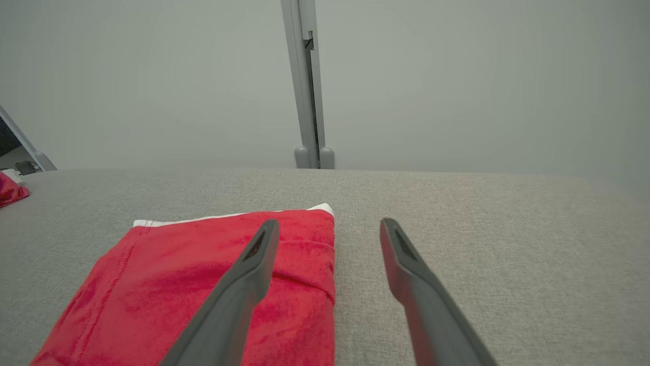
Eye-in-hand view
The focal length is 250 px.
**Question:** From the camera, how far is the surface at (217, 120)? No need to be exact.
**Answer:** around 26 in

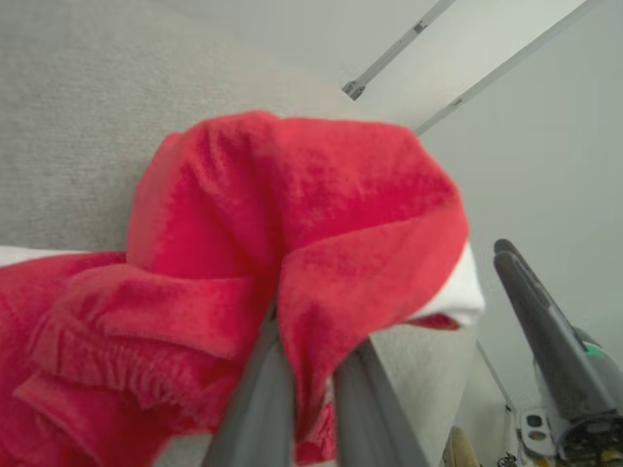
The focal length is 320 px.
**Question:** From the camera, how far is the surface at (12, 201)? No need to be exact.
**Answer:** around 5 in

